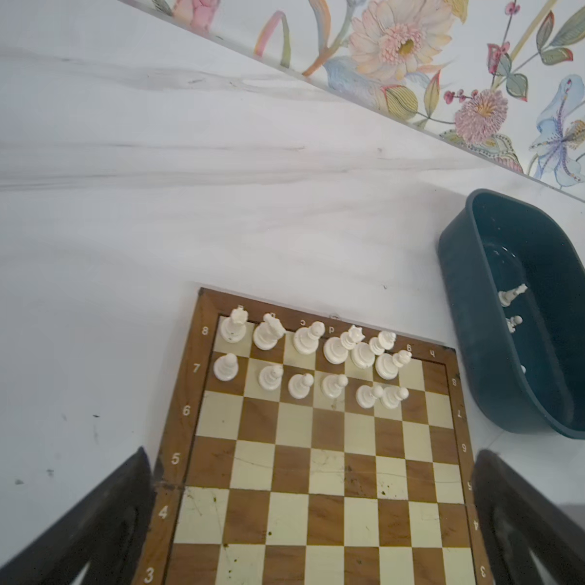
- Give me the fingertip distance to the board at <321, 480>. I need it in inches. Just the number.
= 5.7
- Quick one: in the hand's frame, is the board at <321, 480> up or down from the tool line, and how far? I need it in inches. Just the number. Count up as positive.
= -4.7
